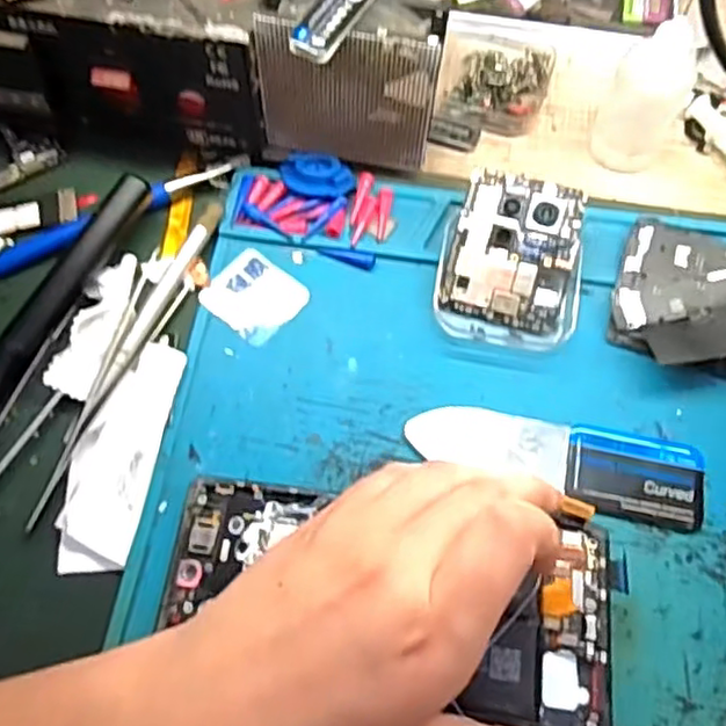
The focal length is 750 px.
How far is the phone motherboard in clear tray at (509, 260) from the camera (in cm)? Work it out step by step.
Edge pixels: (509, 173), (509, 345)
Real span across the view: about 7.7 cm
Span in pixels = 345 - 173 = 172 px
Distance from the camera = focal length * real span / span in pixels = 750 * 7.7 / 172 = 33.6 cm
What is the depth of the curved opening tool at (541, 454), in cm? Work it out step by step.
Edge pixels: (404, 423), (703, 494)
Real span across the view: about 12.7 cm
Span in pixels = sqrt((703 - 404)^2 + (494 - 423)^2) = 307 px
Distance from the camera = focal length * real span / span in pixels = 750 * 12.7 / 307 = 31.0 cm
